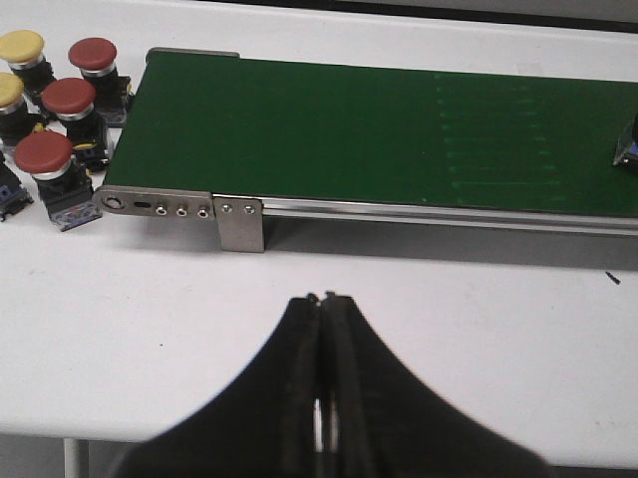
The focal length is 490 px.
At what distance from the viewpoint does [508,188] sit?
1.161 feet

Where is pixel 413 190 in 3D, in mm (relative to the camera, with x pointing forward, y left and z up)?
(348, -67, 19)

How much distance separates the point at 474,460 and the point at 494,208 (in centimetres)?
30.5

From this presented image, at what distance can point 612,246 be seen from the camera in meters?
0.416

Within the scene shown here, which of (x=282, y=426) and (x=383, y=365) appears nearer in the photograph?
(x=282, y=426)

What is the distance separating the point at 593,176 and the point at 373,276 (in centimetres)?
17.9

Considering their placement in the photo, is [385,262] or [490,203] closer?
[490,203]

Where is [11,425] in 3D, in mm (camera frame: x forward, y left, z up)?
(311, 195, -132)

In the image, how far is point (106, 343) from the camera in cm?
34.4

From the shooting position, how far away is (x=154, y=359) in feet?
1.111

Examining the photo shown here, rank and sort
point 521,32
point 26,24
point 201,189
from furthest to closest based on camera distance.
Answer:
point 521,32 → point 26,24 → point 201,189

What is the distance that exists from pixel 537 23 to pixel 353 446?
65.5cm

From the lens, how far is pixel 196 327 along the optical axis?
0.353 meters

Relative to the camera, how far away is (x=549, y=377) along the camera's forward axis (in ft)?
1.139

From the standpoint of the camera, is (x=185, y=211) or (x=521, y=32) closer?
(x=185, y=211)

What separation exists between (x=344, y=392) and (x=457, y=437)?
0.066 ft

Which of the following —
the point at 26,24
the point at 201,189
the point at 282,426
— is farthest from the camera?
the point at 26,24

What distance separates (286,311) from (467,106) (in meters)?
0.336

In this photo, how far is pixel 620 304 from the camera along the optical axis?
38.4 cm

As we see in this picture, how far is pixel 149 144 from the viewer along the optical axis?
1.177 feet

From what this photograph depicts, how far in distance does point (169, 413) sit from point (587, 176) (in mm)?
338

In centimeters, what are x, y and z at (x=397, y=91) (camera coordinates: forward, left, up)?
(41.1, -6.5, 10.6)

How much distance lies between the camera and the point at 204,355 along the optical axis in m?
0.342
